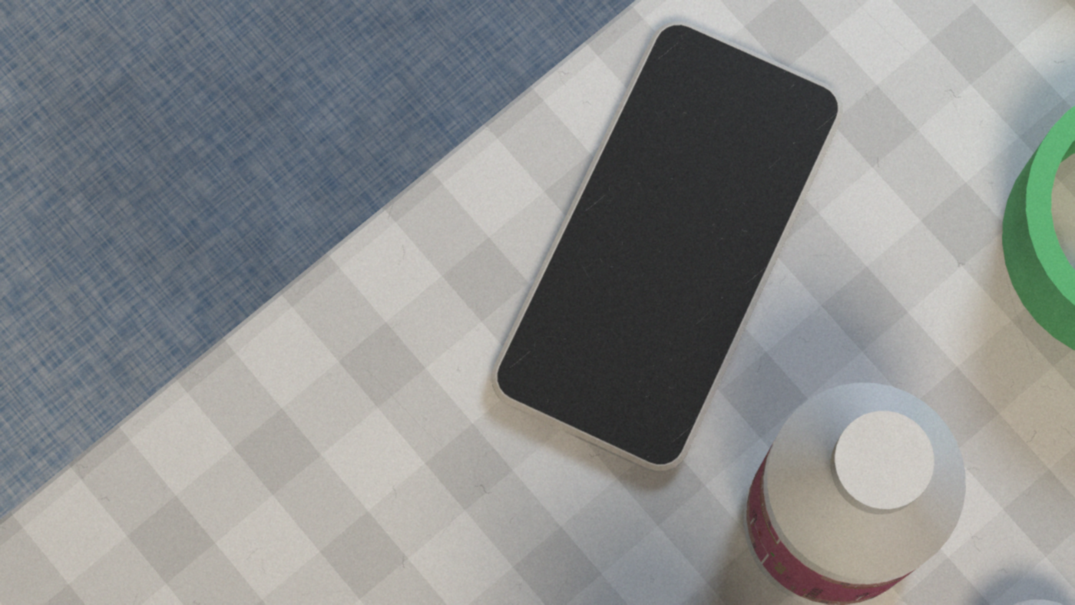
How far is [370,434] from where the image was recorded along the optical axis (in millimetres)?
919

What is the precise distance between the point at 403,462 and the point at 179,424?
0.083 m

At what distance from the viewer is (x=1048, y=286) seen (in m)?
0.888

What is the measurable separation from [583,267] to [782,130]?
0.090m

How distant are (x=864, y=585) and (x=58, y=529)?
292 millimetres

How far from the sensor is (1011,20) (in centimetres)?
95.1

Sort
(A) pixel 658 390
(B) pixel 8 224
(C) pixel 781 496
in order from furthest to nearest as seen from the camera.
(B) pixel 8 224
(A) pixel 658 390
(C) pixel 781 496

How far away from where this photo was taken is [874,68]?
947 mm

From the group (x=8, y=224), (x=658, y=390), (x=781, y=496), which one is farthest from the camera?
(x=8, y=224)

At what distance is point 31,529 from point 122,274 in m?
0.879

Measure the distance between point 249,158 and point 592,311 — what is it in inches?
35.85

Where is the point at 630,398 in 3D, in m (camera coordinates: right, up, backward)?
(0.034, -0.035, -0.913)

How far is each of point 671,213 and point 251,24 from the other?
940mm

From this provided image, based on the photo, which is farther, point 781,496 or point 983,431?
point 983,431

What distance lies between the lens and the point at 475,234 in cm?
93.5

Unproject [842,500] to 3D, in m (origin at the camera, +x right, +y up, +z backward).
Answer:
(0.094, -0.061, -0.784)

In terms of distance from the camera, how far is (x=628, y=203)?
92.8 centimetres

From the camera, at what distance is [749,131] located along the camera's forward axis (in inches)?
36.76

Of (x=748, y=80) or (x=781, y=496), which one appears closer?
(x=781, y=496)

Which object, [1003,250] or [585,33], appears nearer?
[1003,250]

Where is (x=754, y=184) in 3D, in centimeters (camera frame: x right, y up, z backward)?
(7.9, 4.3, -93.0)

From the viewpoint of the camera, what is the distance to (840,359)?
0.924 m

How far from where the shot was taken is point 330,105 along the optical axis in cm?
180.4
